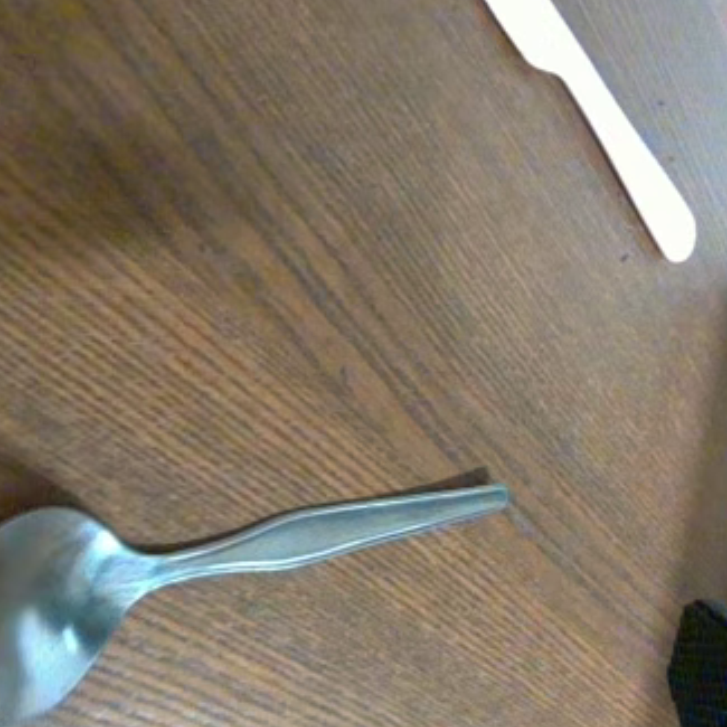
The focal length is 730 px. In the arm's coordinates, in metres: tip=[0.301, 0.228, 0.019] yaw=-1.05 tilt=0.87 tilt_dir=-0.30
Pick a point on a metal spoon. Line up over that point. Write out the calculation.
Metal spoon: pixel (30, 600)
Going straight down, the gripper lands at: (183, 599)
Offset right in the image ≈ -0.029 m
Offset up in the image ≈ 0.004 m
Image right, in the arm's axes = (cos(yaw), sin(yaw)) = (cos(-1.05), sin(-1.05)) = (0.498, -0.867)
Image up, in the arm's axes = (-sin(yaw), cos(yaw)) = (0.867, 0.498)
Move = offset right × image right + offset up × image up = -0.029 × (0.498, -0.867) + 0.004 × (0.867, 0.498) = (-0.011, 0.027) m
Goal = tip + move = (0.301, 0.228) + (-0.011, 0.027) = (0.290, 0.255) m
Distance to move = √((-0.011)² + 0.027²) = 0.029 m
Lined up already (within 0.02 m)? 0.029 ≥ 0.02, so no
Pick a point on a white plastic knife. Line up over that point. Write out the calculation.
White plastic knife: pixel (537, 34)
Going straight down, the gripper lands at: (183, 599)
Offset right in the image ≈ 0.109 m
Offset up in the image ≈ 0.144 m
Image right, in the arm's axes = (cos(yaw), sin(yaw)) = (cos(-1.05), sin(-1.05)) = (0.498, -0.867)
Image up, in the arm's axes = (-sin(yaw), cos(yaw)) = (0.867, 0.498)
Move = offset right × image right + offset up × image up = 0.109 × (0.498, -0.867) + 0.144 × (0.867, 0.498) = (0.179, -0.023) m
Goal = tip + move = (0.301, 0.228) + (0.179, -0.023) = (0.480, 0.205) m
Distance to move = √(0.179² + (-0.023)²) = 0.180 m
Lined up already (within 0.02 m)? 0.180 ≥ 0.02, so no
